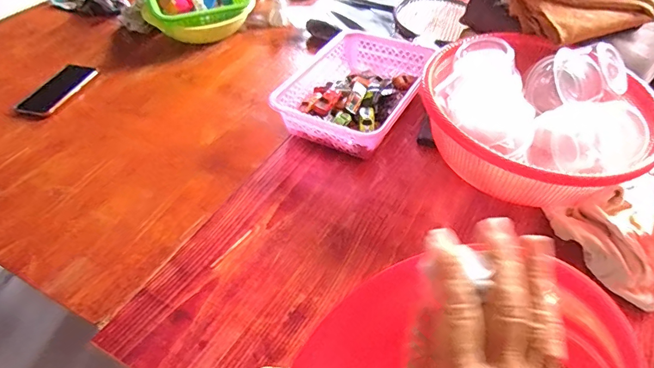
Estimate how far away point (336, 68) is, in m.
0.748
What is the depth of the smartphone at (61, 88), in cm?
86.0
